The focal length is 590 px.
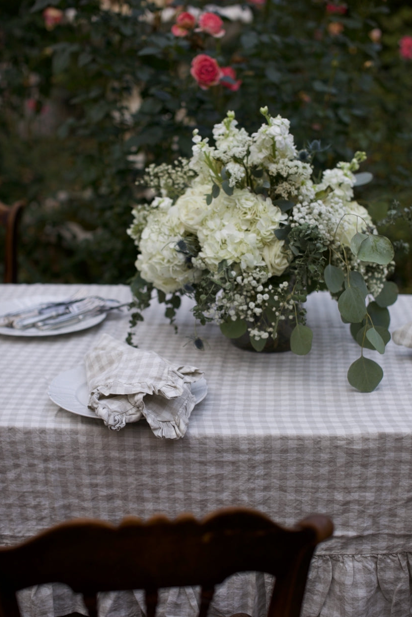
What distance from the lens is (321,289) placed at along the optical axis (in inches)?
46.6

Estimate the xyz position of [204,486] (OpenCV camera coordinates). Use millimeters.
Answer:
(-2, 299, 989)

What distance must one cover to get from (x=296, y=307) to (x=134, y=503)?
18.6 inches

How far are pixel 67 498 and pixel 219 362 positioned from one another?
0.41m

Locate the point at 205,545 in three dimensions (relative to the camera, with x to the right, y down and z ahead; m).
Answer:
(0.00, 0.23, 0.58)

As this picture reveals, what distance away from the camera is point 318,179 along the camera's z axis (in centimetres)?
124

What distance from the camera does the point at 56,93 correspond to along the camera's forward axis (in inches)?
184

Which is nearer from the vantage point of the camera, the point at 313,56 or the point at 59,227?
the point at 313,56

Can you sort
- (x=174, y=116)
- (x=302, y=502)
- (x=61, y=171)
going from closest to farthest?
(x=302, y=502)
(x=174, y=116)
(x=61, y=171)

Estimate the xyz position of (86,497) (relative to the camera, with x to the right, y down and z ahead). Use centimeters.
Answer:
(-20, 32, 100)

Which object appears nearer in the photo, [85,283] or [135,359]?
[135,359]

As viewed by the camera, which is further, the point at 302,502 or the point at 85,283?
the point at 85,283

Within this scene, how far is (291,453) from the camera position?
972 millimetres

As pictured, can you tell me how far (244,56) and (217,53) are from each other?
0.92 ft

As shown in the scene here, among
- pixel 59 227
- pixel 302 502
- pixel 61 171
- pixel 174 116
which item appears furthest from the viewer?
pixel 61 171

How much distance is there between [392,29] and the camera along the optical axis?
12.2 ft

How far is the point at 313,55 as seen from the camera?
2.47 meters

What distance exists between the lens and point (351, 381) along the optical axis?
109 centimetres

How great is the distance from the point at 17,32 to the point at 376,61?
5.56 ft

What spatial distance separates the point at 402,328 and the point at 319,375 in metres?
0.23

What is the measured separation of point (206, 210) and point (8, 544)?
712 mm

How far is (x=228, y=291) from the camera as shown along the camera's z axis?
110 cm

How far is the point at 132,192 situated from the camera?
256cm
